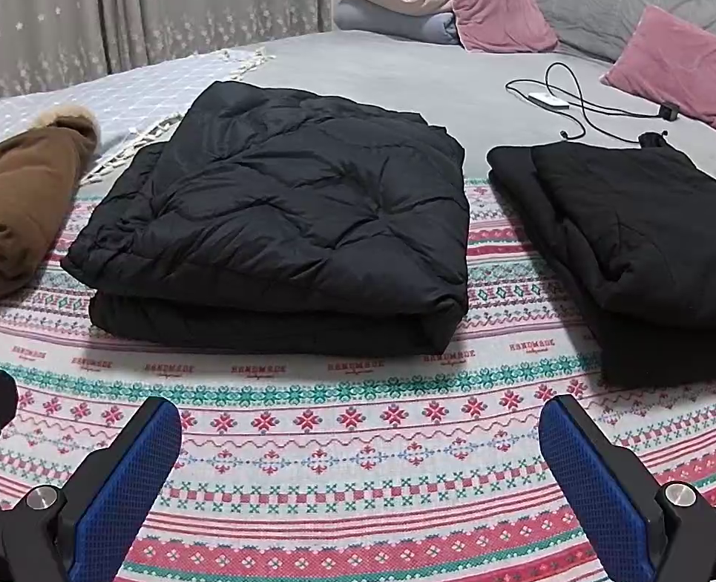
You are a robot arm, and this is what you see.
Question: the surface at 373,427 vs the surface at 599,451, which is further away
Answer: The surface at 373,427

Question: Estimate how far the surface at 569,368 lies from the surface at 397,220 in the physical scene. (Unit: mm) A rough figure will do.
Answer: 171 mm

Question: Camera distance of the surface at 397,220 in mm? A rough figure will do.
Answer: 317 mm

